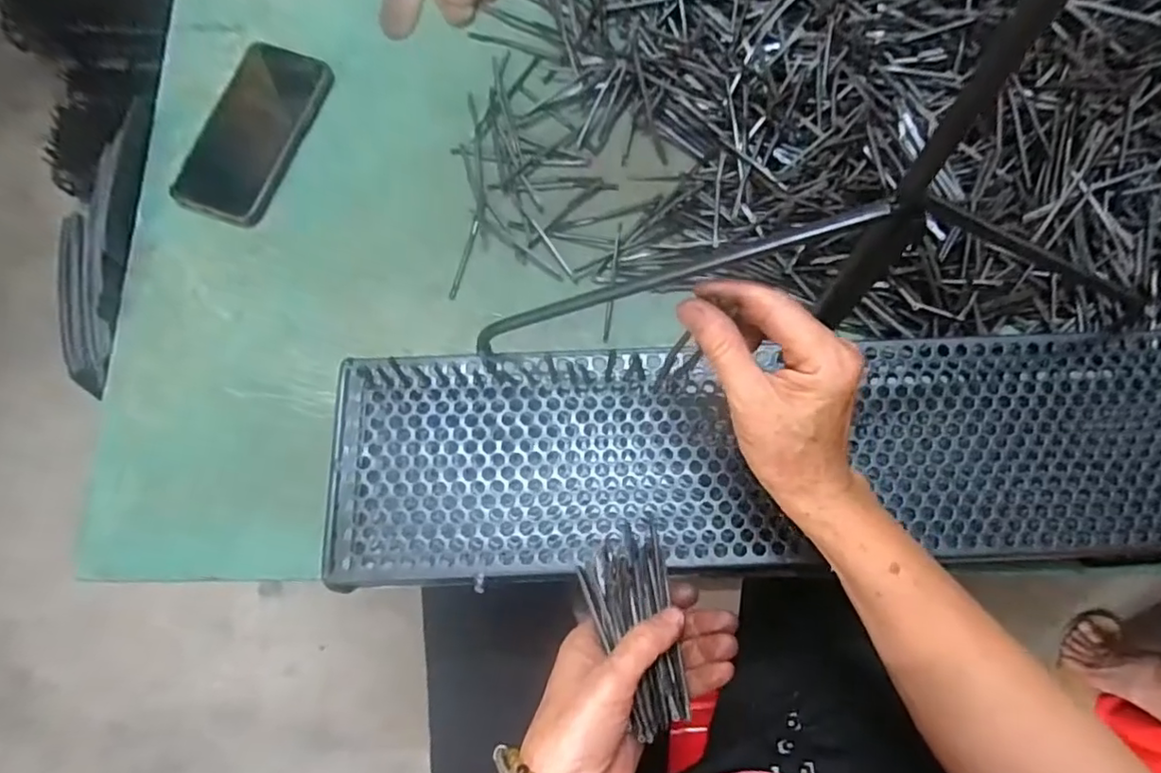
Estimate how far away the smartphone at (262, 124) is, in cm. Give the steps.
Opposite edges: (298, 53), (208, 216)
Actual size parallel to the image plane ~ 15.9 cm
Size in pixels = sqrt((298 - 208)**2 + (216 - 53)**2) = 186 px
Focal length ~ 610 px
Distance from the camera = focal length * actual size / size in pixels = 610 * 15.9 / 186 = 52.1 cm
